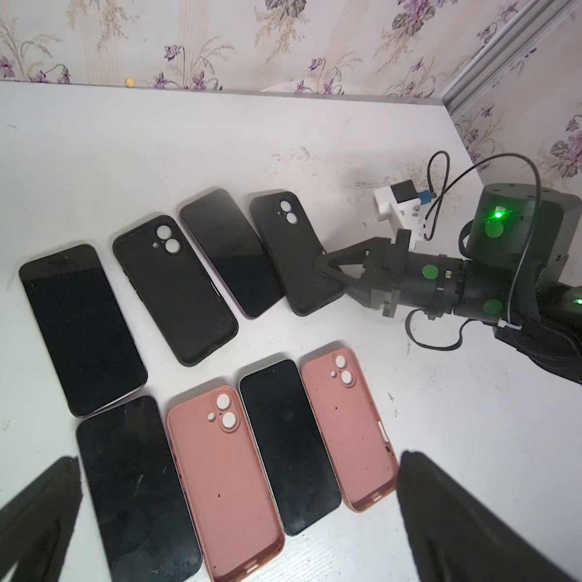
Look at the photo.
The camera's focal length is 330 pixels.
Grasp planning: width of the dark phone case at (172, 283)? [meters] approx. 0.07 meters
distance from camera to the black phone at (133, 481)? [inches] approx. 11 inches
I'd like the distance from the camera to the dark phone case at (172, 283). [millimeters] approx. 354 millimeters
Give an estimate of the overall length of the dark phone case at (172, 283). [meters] approx. 0.15 meters
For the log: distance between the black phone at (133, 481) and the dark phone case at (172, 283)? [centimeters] approx. 18 centimeters
